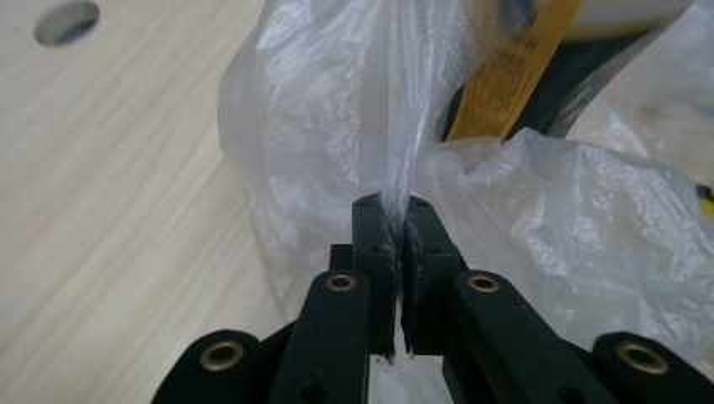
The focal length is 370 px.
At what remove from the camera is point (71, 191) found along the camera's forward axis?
0.684 ft

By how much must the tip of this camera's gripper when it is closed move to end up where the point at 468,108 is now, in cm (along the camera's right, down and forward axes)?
(2.9, -4.0, 1.2)

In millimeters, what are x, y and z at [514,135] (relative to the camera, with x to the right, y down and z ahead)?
(56, -24, 131)

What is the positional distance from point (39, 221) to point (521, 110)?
0.814 ft

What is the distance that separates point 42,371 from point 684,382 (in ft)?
0.760

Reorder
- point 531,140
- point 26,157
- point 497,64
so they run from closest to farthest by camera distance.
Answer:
point 497,64
point 531,140
point 26,157

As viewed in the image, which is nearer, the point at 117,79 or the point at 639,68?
the point at 639,68

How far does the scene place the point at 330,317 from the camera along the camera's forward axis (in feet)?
0.205

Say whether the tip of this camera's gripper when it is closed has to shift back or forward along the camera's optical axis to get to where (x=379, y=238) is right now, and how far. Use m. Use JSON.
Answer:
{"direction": "back", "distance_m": 0.027}

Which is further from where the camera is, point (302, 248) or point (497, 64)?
point (302, 248)

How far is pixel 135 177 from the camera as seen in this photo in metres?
0.209

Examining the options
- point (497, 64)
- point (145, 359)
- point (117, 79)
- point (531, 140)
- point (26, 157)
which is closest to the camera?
point (497, 64)

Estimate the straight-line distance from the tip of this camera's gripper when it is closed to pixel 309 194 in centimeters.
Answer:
5.9

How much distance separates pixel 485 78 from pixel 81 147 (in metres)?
0.239

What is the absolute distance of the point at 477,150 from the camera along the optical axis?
13.6 cm

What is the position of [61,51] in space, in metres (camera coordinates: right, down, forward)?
(-0.211, -0.108, 0.258)

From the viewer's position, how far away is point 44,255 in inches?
7.62

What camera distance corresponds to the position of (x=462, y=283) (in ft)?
0.238

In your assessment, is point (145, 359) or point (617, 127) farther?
point (617, 127)

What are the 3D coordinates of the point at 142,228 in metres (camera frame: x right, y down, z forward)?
(-0.115, 0.014, 0.195)

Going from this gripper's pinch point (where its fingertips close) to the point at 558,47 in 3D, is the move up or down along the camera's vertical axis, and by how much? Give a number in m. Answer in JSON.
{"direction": "up", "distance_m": 0.046}

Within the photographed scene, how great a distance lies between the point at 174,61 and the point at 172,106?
4.0 cm

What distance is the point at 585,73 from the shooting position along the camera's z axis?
0.328ft

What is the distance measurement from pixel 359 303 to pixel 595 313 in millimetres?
131

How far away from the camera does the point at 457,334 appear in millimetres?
74

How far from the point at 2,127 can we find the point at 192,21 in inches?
5.49

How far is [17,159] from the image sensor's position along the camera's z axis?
221 millimetres
